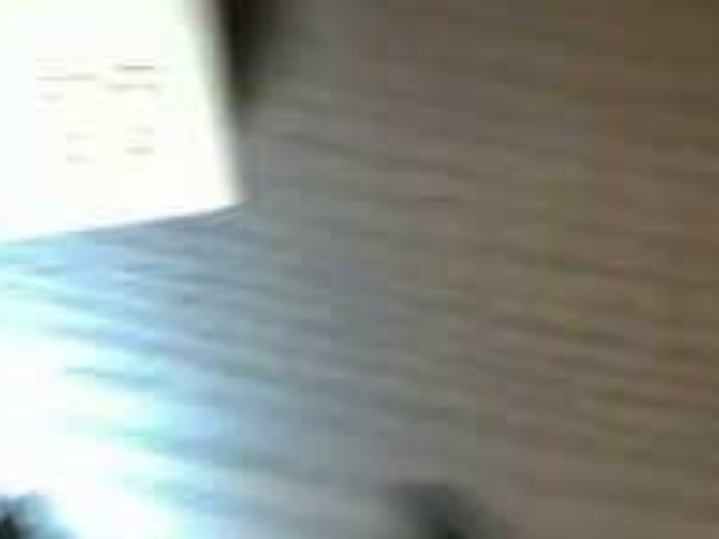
> Give the depth of the surface at (339,64) relative to the camera. (in centimetres)
~17.0 cm
> what depth is the surface at (353,236) at
(in centimetres)
~18.0 cm
> Estimate the true distance between the surface at (71,269) and the surface at (93,232). (in centimetres)
~0.7 cm
